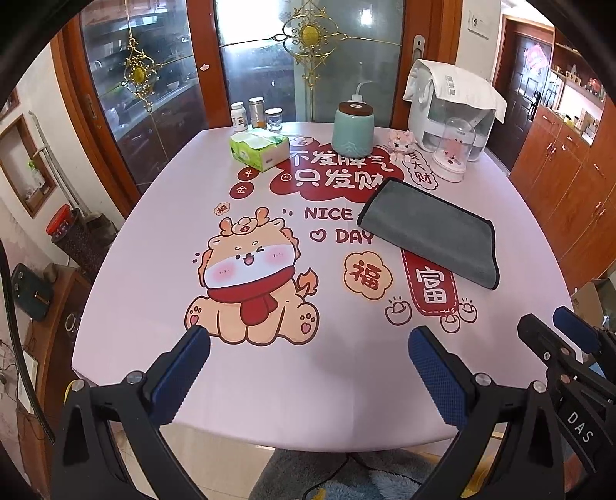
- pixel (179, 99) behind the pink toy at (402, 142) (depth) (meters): 0.71
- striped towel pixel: No striped towel visible
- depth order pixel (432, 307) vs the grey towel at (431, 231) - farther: grey towel at (431, 231)
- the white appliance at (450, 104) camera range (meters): 0.47
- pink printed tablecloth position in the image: (269, 365)
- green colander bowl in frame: False
